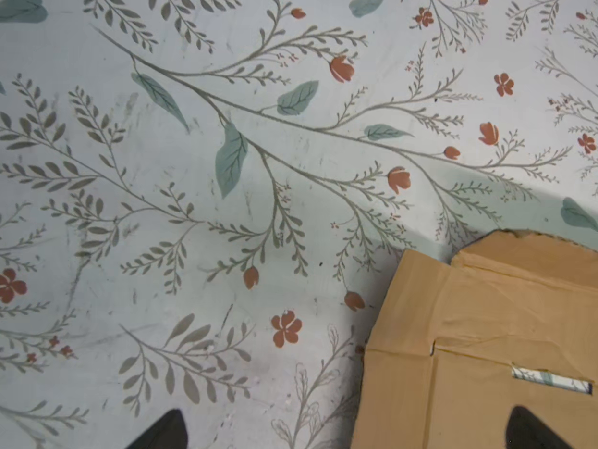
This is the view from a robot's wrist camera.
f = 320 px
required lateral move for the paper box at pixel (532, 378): right
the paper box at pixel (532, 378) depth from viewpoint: 19.7cm
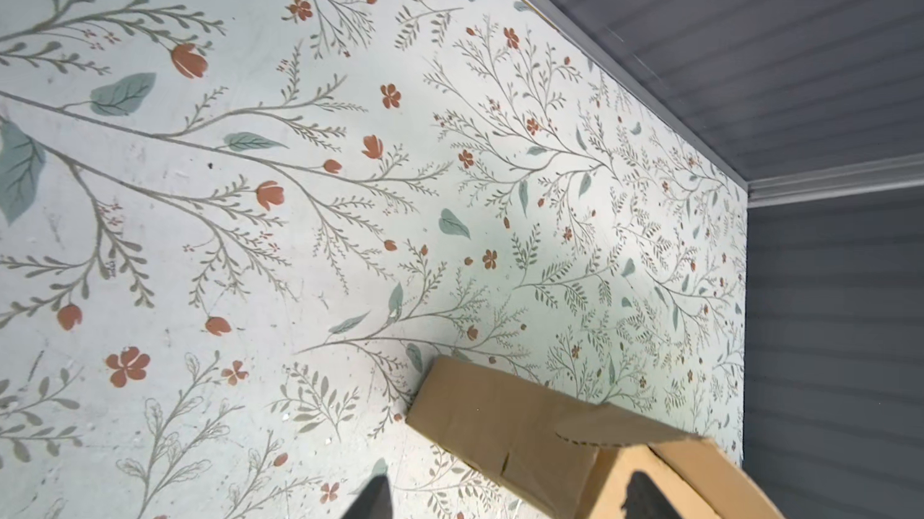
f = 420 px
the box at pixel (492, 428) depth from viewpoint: 23.1cm
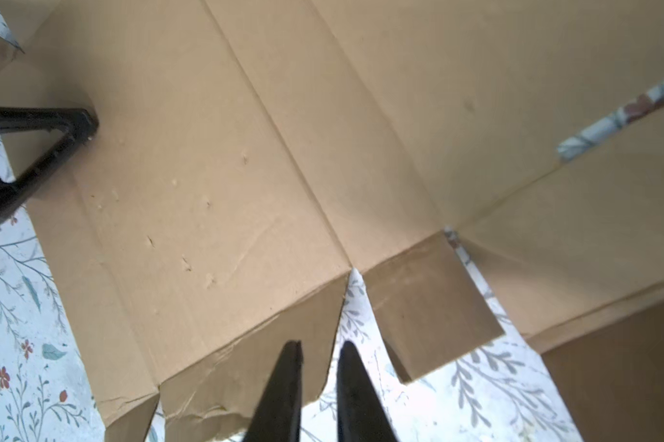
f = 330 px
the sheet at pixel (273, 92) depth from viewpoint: 18.1cm
